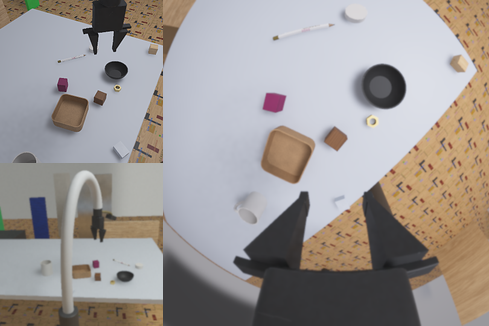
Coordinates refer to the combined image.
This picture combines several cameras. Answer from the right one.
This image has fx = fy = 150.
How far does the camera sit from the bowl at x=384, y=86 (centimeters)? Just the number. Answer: 28.5
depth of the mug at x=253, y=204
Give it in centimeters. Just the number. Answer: 38.9
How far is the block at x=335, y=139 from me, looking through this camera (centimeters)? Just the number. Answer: 31.3
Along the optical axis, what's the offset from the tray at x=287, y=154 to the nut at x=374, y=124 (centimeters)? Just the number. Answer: -5.3
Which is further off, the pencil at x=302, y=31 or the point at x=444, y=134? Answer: point at x=444, y=134
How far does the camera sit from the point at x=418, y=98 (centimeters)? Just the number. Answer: 28.9
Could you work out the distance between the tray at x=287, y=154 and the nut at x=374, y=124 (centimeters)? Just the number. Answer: 22.6
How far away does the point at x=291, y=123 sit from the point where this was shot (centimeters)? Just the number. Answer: 34.1
